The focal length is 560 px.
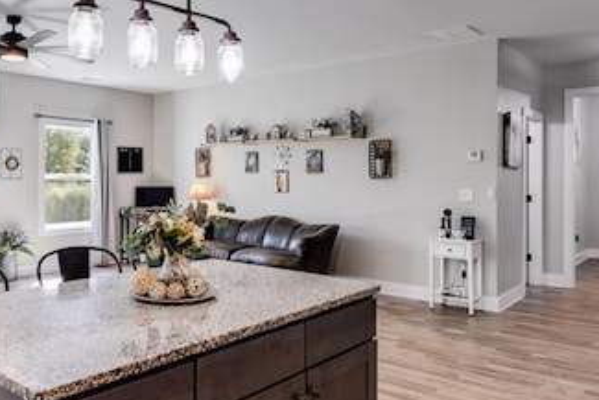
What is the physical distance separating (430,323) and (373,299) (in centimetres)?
324

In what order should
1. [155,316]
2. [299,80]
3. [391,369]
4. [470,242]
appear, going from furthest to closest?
1. [299,80]
2. [470,242]
3. [391,369]
4. [155,316]

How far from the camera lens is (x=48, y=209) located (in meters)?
7.50

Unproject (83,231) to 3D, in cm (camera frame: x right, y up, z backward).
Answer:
(-318, -47, -789)

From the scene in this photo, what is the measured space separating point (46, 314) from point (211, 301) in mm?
621

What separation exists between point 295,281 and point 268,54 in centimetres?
423

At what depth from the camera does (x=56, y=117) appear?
24.3 feet

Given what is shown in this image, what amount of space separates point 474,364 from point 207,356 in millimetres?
3292

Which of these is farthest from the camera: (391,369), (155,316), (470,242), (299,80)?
(299,80)

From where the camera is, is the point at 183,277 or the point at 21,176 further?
the point at 21,176

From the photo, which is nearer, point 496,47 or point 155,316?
point 155,316

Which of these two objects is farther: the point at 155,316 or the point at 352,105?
the point at 352,105

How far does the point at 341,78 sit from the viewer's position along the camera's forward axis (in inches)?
278

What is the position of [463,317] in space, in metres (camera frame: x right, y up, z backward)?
(1.52, -1.14, -5.93)

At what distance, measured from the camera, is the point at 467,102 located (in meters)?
6.28

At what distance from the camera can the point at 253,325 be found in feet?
6.11

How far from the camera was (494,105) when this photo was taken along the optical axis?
6.12 metres

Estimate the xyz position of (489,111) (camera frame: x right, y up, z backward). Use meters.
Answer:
(1.83, 0.89, -6.15)

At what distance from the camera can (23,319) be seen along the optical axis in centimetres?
181

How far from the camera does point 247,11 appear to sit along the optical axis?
4.65 m

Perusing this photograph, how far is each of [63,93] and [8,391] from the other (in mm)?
7000

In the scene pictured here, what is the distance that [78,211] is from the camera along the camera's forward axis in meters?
7.91

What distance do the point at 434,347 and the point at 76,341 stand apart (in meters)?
3.78
